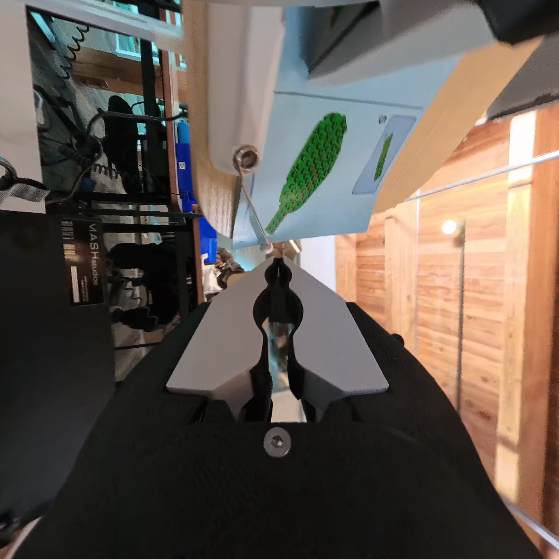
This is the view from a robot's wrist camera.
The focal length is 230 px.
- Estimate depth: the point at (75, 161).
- 147.4 centimeters.
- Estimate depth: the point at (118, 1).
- 112.8 centimeters.
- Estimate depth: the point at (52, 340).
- 19.9 centimeters.
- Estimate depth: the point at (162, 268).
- 170.4 centimeters.
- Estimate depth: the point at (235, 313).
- 9.1 centimeters.
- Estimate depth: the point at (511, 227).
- 175.2 centimeters.
